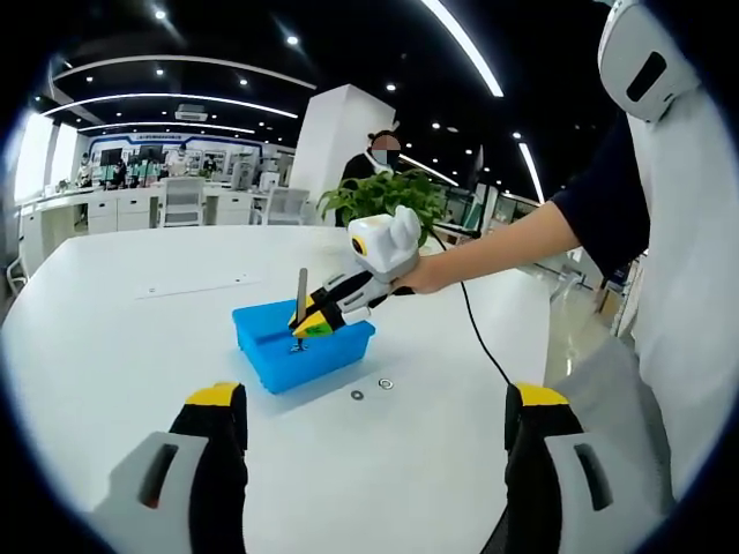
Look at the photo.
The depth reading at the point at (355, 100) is 2.9m.
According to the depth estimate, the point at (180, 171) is 3.6m from the camera.
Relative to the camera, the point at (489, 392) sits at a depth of 0.3m.
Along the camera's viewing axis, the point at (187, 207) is 1.8m out.
